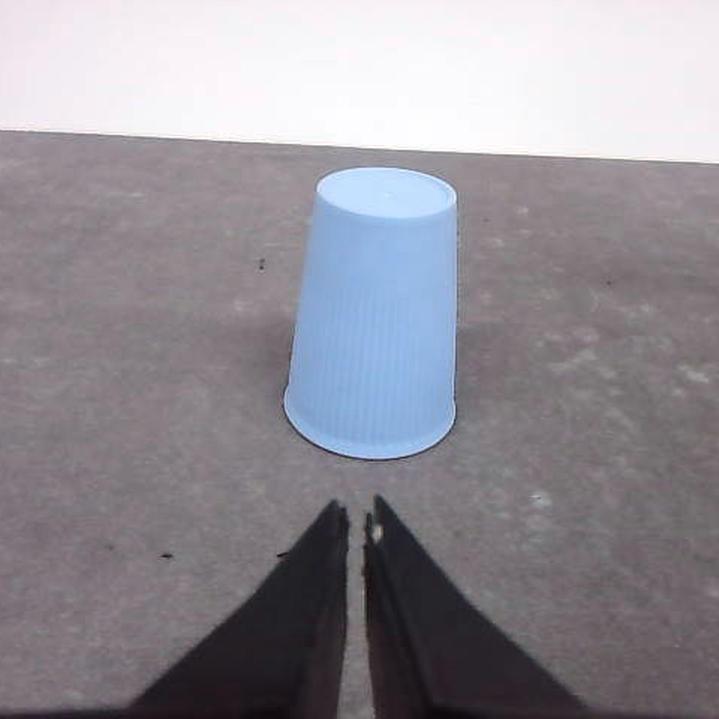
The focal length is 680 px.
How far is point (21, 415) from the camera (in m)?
0.31
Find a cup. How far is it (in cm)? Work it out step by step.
Location: (369, 393)
Edges: (368, 457), (373, 168)
Span in the image = sqrt((373 - 368)**2 + (457 - 168)**2) = 289 px
Physical span ~ 12.5 cm
Distance = focal length * physical span / span in the image = 680 * 12.5 / 289 = 29.4 cm
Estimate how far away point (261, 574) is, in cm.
24.6
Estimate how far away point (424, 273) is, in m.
0.26
